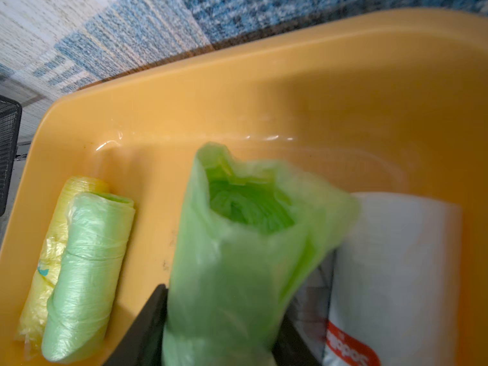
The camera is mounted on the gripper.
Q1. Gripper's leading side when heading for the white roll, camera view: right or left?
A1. right

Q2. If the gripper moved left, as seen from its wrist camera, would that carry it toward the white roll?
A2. no

